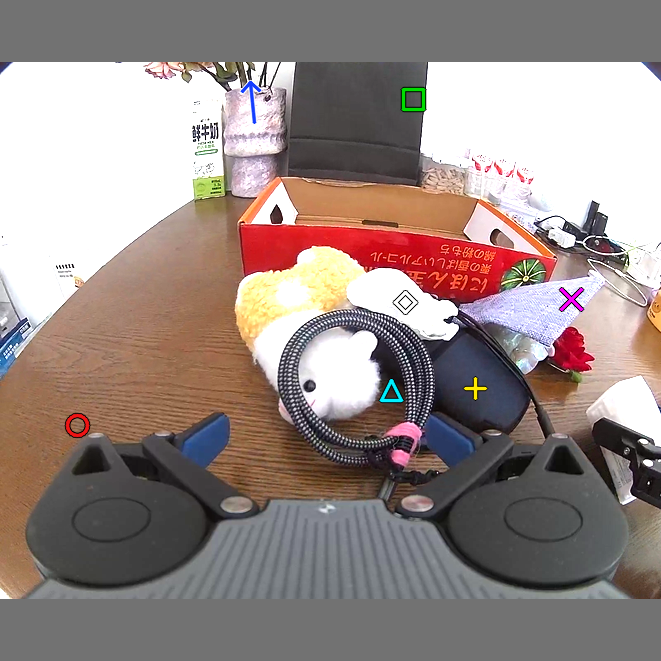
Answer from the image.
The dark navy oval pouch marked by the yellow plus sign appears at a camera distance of 17.6 cm.
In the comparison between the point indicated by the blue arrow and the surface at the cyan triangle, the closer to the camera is the surface at the cyan triangle.
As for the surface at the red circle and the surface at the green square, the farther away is the surface at the green square.
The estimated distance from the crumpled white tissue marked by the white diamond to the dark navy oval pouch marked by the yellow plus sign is 7.1 cm.
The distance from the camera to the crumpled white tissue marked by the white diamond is 18.5 cm.
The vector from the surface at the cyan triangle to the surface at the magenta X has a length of 14.7 cm.
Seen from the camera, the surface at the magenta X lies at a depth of 16.4 cm.
